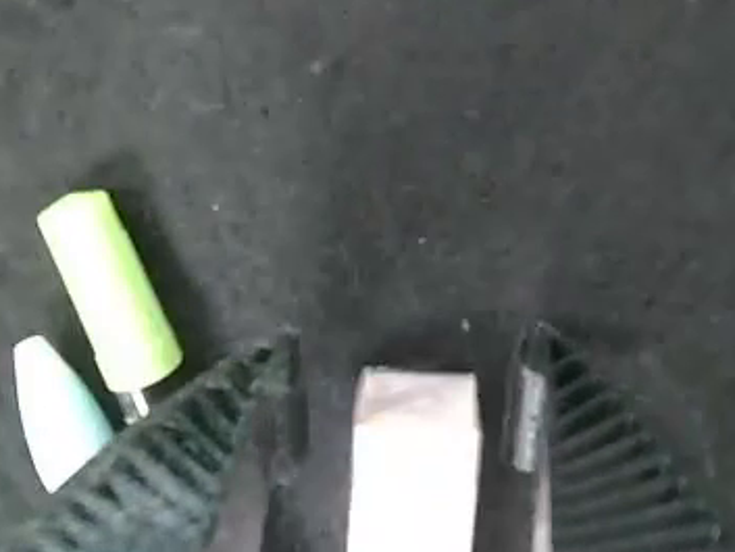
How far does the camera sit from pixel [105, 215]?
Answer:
Approximately 12.7 cm.
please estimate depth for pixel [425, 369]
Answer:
Approximately 13.4 cm.
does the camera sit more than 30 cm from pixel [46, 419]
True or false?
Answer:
False.
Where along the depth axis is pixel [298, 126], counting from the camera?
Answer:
Approximately 12.4 cm.
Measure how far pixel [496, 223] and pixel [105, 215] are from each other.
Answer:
Approximately 5.3 cm.
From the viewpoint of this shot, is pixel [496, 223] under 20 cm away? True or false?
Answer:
True.
